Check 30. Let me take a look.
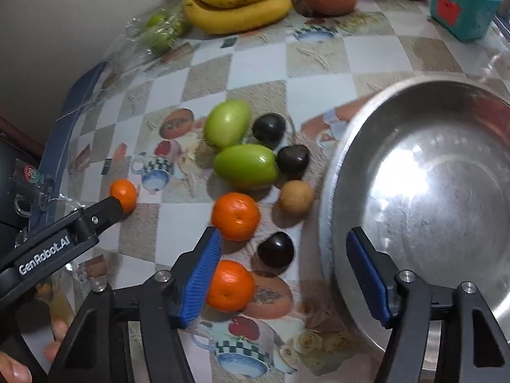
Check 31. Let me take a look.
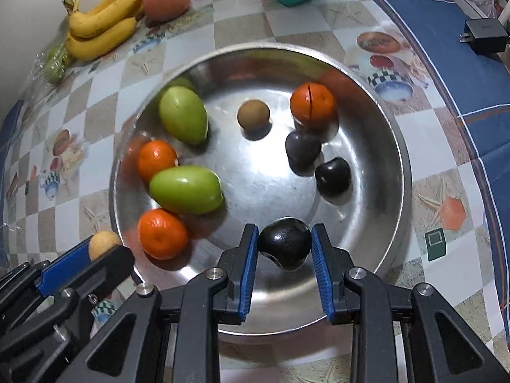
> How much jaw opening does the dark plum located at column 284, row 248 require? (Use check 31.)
About 2.7 cm across.
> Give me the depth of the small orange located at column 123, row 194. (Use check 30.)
Estimated at 20.0 cm.
